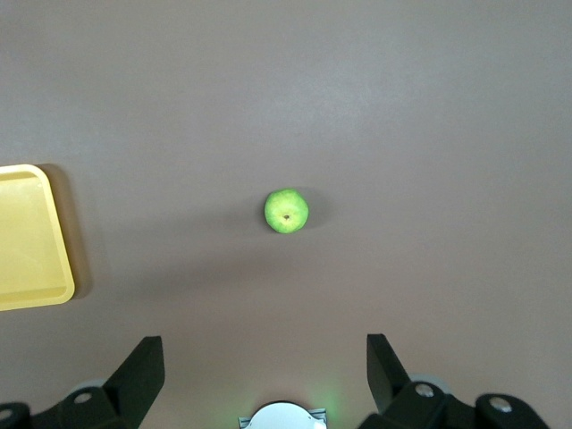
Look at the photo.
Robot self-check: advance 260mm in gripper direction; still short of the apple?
yep
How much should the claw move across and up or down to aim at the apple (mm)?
12mm to the right, then 19mm up
